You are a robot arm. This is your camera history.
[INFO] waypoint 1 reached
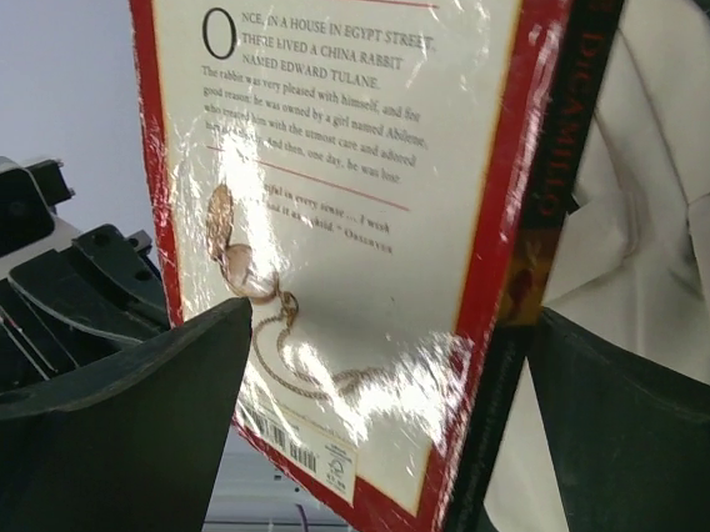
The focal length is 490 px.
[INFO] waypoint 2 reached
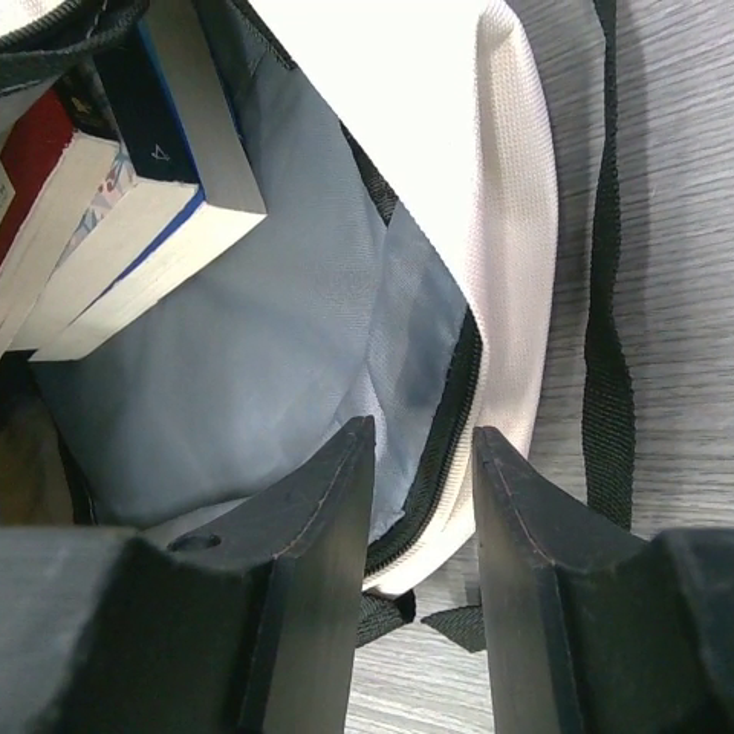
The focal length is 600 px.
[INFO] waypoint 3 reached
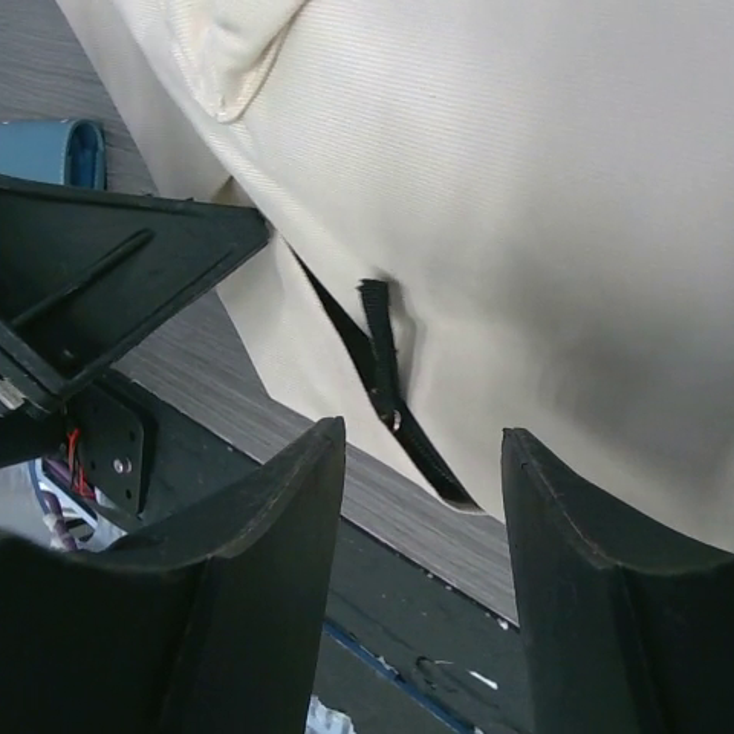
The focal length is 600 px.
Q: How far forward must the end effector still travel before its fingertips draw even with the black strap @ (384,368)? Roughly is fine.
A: 37 mm
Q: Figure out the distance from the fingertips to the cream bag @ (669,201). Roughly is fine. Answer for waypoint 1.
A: 203 mm
